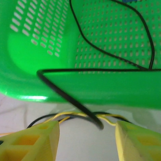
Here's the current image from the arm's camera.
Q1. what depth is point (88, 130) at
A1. 5.9 in

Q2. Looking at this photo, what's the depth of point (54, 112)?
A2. 6.8 in

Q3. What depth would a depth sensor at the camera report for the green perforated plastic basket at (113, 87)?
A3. 2.4 in

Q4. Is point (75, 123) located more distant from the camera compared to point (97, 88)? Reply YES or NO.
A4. YES

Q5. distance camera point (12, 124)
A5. 7.5 in

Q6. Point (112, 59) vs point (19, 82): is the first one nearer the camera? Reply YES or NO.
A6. NO

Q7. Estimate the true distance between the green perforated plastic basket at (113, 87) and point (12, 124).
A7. 7.1 in

